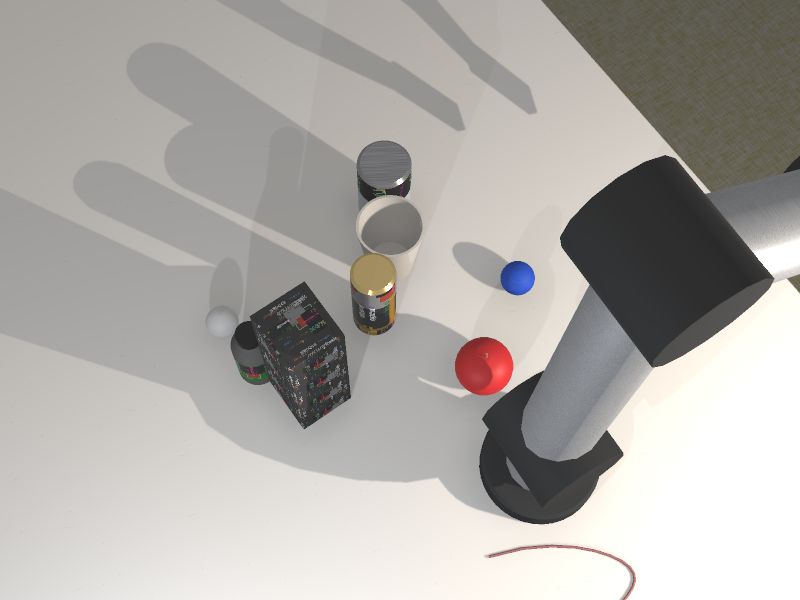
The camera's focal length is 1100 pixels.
The depth of the ball at (517, 278) is 4.4 ft.
In this image, the depth of the can at (383, 171) is roughly 4.3 ft.
Comparing the box at (303, 354) with the spot at pixel (583, 273), the object at greater depth is the box at (303, 354).
From the cup at (391, 230) to the can at (383, 171) it is 0.3 ft.
The cup at (391, 230) sits 4.5 ft from the camera.
The distance from the camera to the spot at pixel (792, 589) is 4.1 ft.
The picture puts the spot at pixel (655, 457) at a depth of 4.3 ft.
